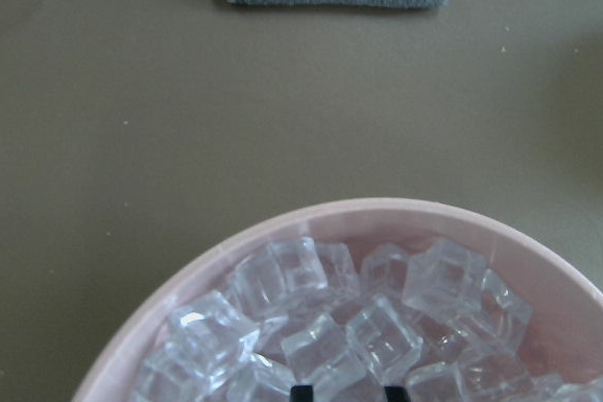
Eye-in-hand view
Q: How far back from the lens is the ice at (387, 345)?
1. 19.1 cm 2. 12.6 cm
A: 1.
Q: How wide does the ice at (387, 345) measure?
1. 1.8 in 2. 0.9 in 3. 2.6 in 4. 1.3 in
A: 2.
